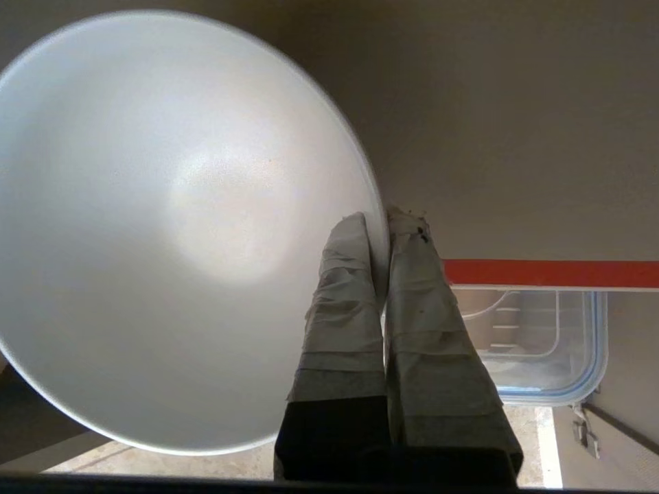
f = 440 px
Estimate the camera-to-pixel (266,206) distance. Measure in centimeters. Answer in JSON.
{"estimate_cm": 16.4}

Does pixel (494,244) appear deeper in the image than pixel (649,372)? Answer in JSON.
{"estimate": false}

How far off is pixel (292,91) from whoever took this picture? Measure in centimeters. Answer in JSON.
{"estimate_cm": 12.0}

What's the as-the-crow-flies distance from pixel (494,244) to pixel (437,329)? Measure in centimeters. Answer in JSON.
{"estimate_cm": 9.2}

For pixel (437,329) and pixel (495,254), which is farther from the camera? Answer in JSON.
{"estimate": "pixel (495,254)"}

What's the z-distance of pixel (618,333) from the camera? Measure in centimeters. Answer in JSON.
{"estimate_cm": 35.5}

